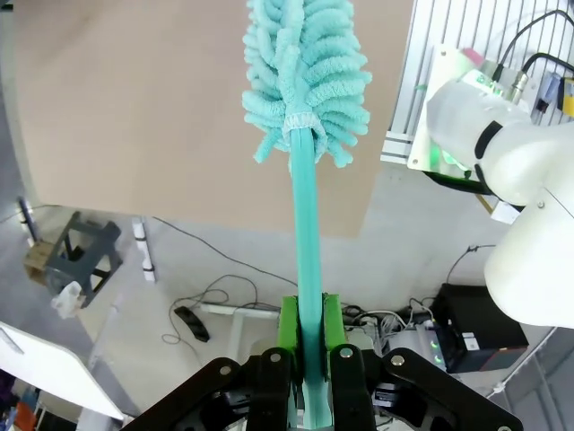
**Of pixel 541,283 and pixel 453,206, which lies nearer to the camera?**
Pixel 541,283.

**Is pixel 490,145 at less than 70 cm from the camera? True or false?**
True.

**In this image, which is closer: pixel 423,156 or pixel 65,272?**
Pixel 423,156.

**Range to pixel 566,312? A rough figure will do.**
22 cm.

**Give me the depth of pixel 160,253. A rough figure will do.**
173 cm.

